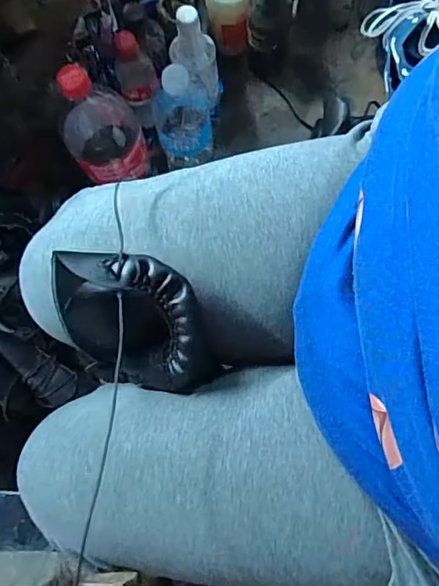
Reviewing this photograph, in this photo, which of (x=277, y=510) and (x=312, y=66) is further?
(x=312, y=66)

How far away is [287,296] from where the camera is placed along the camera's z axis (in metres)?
0.333

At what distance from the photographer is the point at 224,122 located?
0.819 m

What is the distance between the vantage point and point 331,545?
0.283m

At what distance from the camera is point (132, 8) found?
681mm

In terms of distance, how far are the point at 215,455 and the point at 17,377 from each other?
44.4cm

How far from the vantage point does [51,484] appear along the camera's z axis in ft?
1.020

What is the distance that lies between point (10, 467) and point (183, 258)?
0.477 meters

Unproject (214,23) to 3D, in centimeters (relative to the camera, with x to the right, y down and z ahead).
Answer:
(-0.7, -41.9, 76.5)

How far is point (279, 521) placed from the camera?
288mm

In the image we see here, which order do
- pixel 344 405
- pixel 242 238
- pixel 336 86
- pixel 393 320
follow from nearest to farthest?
1. pixel 393 320
2. pixel 344 405
3. pixel 242 238
4. pixel 336 86

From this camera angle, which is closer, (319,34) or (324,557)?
(324,557)

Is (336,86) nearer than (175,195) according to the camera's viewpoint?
No

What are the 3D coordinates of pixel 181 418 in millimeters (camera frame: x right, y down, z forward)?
(-25, 84, 322)

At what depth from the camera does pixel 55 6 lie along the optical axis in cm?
50.5

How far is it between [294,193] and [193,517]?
21.9cm

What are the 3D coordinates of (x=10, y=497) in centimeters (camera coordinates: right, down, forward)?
(-21.4, 21.0, 49.7)

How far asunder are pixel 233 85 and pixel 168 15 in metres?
0.148

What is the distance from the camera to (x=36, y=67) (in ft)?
1.959

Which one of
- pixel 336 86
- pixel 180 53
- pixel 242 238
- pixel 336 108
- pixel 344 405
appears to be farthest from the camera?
pixel 336 86

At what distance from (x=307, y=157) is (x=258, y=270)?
9.0 cm

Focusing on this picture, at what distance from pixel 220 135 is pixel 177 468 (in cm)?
63.5

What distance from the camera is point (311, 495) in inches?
11.37
